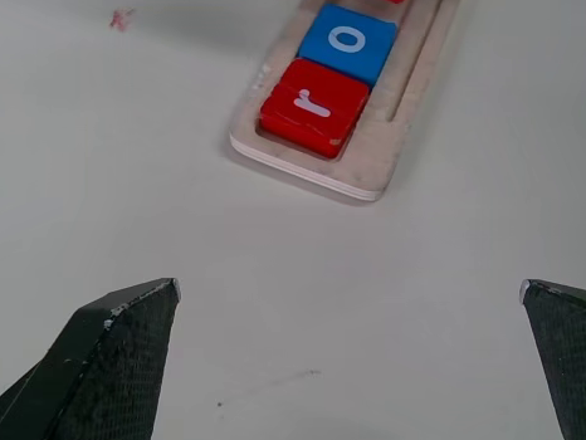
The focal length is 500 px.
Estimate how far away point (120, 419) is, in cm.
7.3
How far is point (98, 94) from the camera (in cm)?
17.1
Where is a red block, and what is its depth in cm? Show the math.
Position in the image: (313, 107)
Opposite edges: (276, 87), (354, 126)
Size in the image = sqrt((354 - 276)^2 + (126 - 87)^2) = 87 px
Real size ≈ 3.0 cm
Distance = focal length * real size / size in the image = 500 * 3.0 / 87 = 17.2 cm
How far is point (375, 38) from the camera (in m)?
0.186
